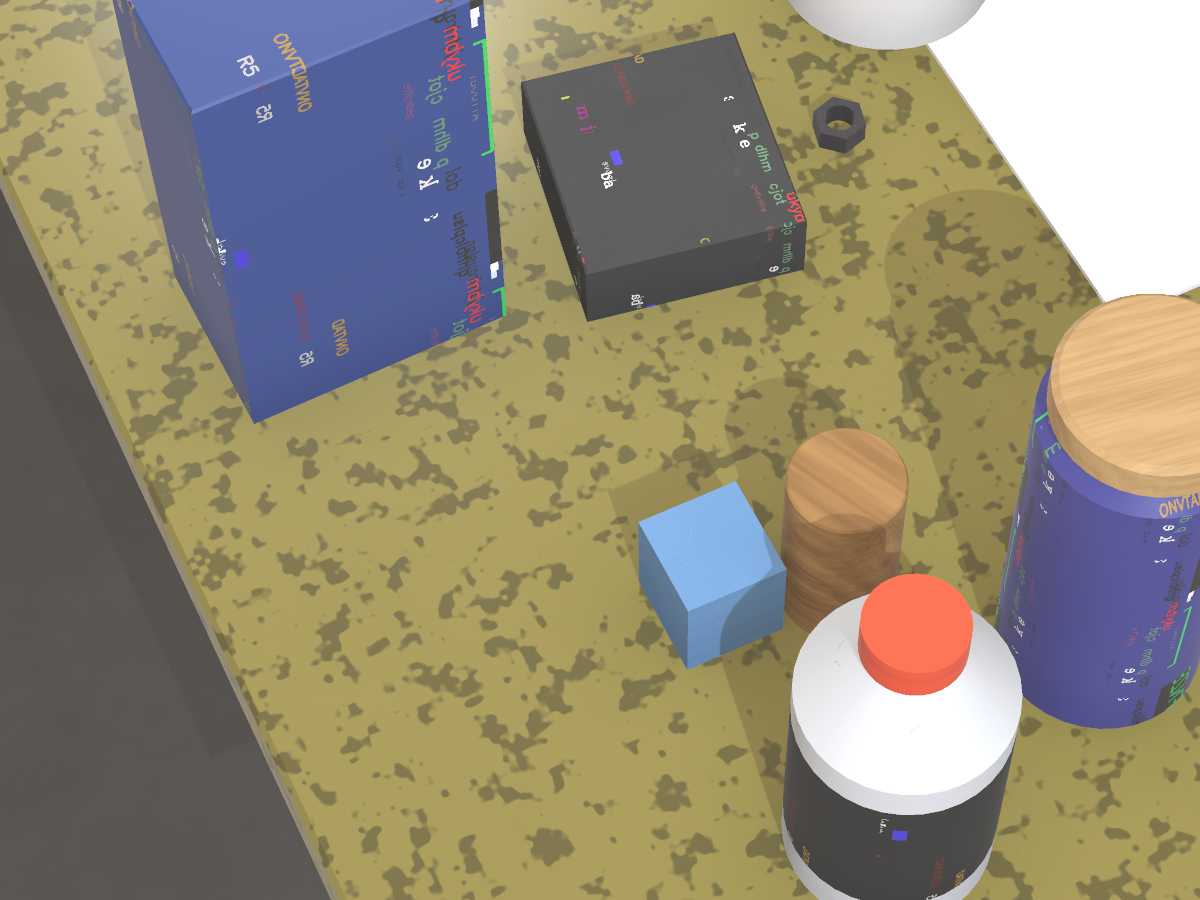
Input: What is the depth value of the bottle near (898, 745)?
1) 169.8 centimetres
2) 331.6 centimetres
3) 87.0 centimetres
Output: 3)
Input: What is the depth value of point (313, 293)?
1) 52.4 centimetres
2) 100.2 centimetres
Output: 2)
Input: What is the depth value of point (861, 884)?
1) 93.1 centimetres
2) 410.2 centimetres
3) 152.6 centimetres
4) 250.2 centimetres
Output: 1)
Input: What is the depth value of the cylinder near (840, 521)?
1) 307.0 centimetres
2) 170.4 centimetres
3) 52.5 centimetres
4) 94.5 centimetres
Output: 4)
Input: What is the depth value of the box near (663, 176)?
1) 105.8 centimetres
2) 952.1 centimetres
3) 220.1 centimetres
4) 457.7 centimetres
Output: 1)
Input: What is the depth value of the block near (711, 575)?
1) 208.8 centimetres
2) 97.1 centimetres
3) 449.1 centimetres
4) 45.1 centimetres
Output: 2)
Input: Please report the distance between the lens and point (810, 882).
1) 159.6 centimetres
2) 95.3 centimetres
Output: 2)
